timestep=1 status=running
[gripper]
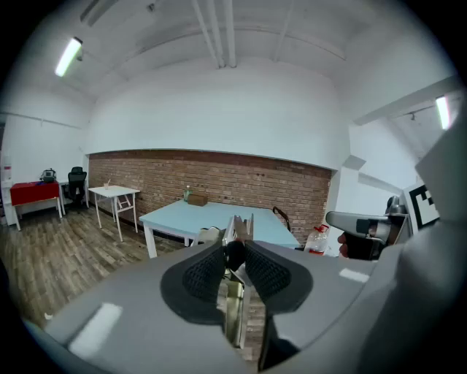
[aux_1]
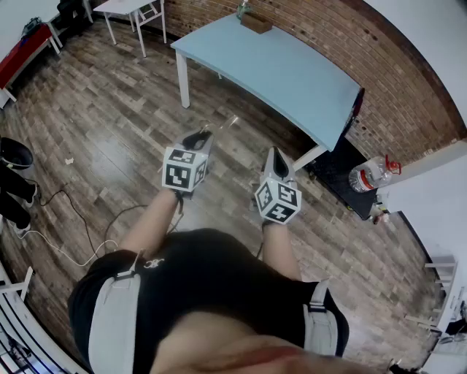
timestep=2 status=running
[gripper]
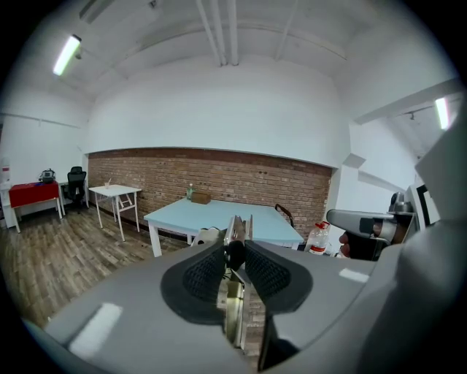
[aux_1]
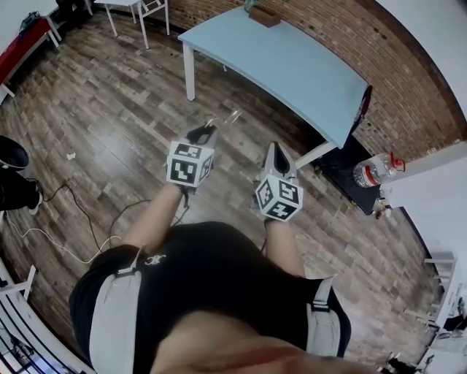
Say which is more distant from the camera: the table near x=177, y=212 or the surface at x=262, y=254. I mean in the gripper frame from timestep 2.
The table near x=177, y=212
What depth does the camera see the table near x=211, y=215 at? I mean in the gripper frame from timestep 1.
About 39.2 in
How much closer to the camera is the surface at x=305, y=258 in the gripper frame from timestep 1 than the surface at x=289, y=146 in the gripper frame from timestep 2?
45.2 in
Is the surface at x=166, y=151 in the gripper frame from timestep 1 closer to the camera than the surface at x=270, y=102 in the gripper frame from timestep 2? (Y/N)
N
